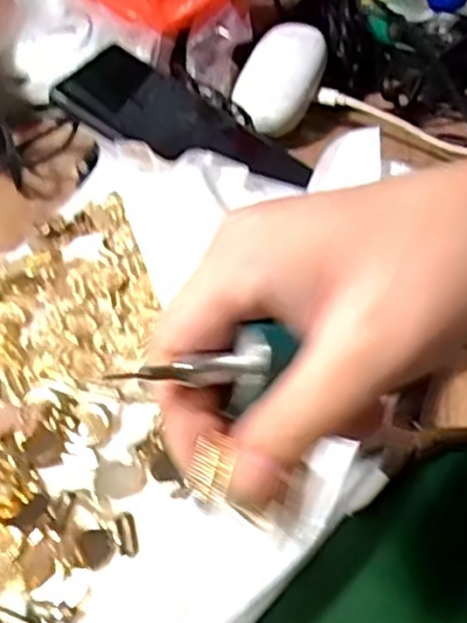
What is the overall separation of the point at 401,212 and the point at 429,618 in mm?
184

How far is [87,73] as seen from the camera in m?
0.461

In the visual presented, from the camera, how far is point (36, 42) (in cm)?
52.0

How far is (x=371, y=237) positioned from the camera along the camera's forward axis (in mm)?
172

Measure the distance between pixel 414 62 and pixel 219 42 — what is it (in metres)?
0.159

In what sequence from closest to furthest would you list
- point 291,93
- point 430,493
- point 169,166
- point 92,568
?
point 92,568
point 430,493
point 169,166
point 291,93

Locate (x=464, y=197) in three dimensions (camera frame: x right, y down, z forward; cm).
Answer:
(5.7, -2.8, 17.5)

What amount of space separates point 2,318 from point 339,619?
0.221 meters

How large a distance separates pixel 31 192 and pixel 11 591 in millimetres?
303

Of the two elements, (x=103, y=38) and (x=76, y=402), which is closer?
(x=76, y=402)

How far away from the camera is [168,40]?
1.813 feet

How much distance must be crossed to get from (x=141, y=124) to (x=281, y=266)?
0.315m

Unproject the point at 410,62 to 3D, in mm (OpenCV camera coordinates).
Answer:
(143, -200, 580)

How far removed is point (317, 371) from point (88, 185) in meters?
0.332

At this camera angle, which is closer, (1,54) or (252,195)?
(252,195)

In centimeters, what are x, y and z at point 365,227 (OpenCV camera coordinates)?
(3.2, -2.0, 17.3)

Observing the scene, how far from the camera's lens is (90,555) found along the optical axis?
275 mm

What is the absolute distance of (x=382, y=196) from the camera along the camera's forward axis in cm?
17.7

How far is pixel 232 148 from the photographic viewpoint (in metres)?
0.479

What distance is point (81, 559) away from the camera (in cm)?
27.4

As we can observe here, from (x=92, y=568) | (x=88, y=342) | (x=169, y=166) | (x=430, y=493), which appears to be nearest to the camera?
(x=92, y=568)

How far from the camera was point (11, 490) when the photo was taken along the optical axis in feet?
0.956

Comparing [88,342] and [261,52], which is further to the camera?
[261,52]
